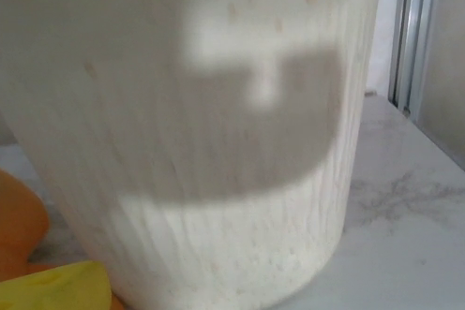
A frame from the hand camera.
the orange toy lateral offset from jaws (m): left: 0.20
